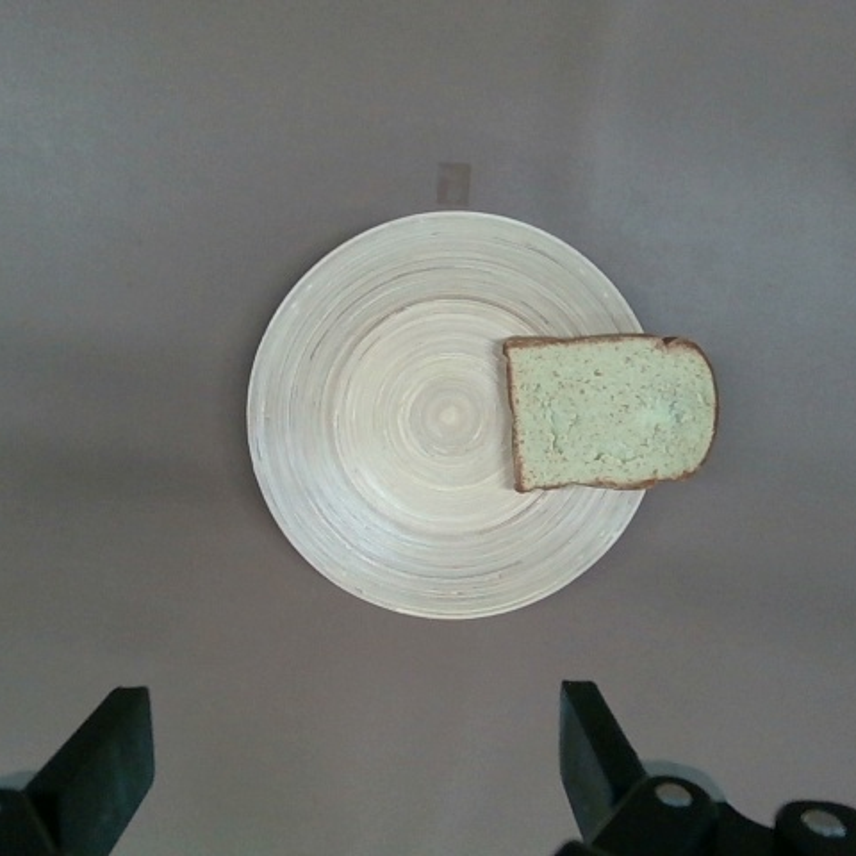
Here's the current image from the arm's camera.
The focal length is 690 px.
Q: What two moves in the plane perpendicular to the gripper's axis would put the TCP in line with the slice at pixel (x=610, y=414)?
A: 15.4 centimetres right / 4.9 centimetres up
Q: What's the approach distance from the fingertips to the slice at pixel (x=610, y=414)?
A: 32.3 centimetres
